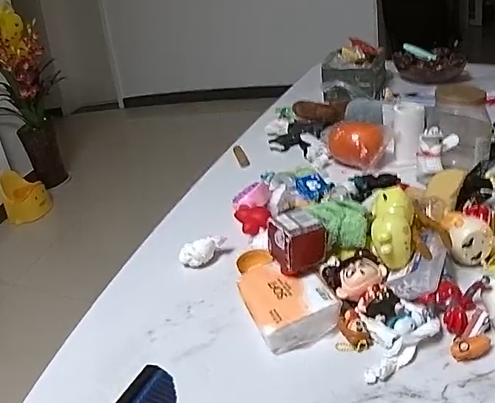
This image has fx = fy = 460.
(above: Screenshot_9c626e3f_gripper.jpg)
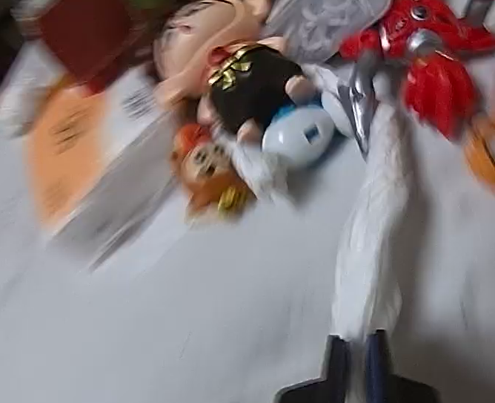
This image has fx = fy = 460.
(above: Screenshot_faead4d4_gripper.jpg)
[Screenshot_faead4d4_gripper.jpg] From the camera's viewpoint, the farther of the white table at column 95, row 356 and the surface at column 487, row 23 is the white table at column 95, row 356.
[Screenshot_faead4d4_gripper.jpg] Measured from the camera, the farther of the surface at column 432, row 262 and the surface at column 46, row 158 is the surface at column 46, row 158.
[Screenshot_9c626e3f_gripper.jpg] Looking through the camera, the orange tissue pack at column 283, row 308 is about 50 centimeters away.
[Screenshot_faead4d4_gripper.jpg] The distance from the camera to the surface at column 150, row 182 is 22 centimeters.
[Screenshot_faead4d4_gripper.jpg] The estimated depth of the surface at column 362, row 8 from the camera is 19 centimeters.
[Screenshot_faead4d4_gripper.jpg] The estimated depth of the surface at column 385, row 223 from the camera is 15 centimeters.
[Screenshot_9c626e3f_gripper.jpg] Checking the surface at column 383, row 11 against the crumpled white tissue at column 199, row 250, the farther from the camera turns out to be the surface at column 383, row 11.
